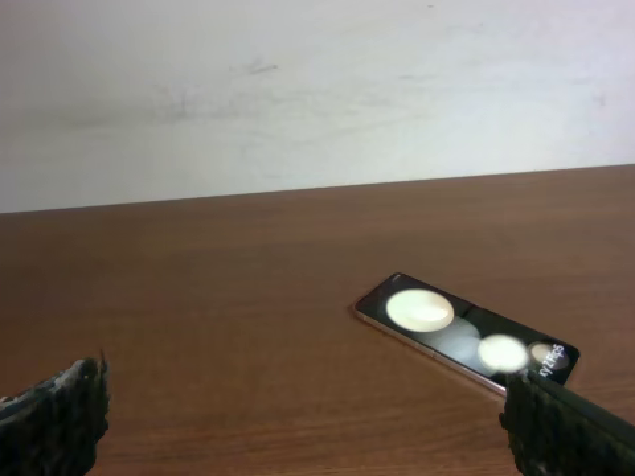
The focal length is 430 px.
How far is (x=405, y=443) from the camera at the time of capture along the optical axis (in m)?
0.27

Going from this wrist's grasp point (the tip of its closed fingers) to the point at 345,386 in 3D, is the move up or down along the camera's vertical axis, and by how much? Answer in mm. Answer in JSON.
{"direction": "down", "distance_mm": 74}

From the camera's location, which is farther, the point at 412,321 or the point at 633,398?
the point at 412,321

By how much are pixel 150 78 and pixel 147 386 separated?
393 mm

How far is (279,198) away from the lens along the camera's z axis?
60.3 cm

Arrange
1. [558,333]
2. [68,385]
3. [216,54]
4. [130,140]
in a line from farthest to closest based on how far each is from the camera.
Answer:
[130,140]
[216,54]
[558,333]
[68,385]

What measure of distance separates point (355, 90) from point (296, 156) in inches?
4.63

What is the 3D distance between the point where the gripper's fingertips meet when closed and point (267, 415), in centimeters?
21.9

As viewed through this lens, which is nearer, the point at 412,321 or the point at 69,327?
the point at 412,321

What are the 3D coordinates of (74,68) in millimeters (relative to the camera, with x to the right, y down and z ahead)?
(-304, -213, 532)

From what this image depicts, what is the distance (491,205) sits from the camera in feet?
1.77

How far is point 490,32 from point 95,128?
1.718 ft

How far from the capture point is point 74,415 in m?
0.09

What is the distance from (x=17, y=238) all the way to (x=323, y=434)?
19.53 inches

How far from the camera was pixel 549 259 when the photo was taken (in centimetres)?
43.2

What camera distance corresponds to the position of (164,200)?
0.62m

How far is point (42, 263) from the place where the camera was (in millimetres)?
490

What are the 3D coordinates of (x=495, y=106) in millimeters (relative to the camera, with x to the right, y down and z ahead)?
(239, -177, 577)

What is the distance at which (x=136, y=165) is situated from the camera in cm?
59.7

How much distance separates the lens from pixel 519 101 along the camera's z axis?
0.57 metres

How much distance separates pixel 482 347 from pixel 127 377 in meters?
0.28

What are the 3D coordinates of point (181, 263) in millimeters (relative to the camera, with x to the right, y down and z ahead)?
(-149, 28, 470)

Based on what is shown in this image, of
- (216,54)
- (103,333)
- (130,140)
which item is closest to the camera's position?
(103,333)

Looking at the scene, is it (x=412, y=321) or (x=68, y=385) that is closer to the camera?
(x=68, y=385)

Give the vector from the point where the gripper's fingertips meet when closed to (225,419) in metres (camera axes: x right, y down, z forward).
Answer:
(-0.061, 0.090, 0.197)

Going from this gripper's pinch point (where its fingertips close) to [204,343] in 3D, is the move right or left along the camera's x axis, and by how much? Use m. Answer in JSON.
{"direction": "left", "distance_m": 0.094}

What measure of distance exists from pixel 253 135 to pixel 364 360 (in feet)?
1.20
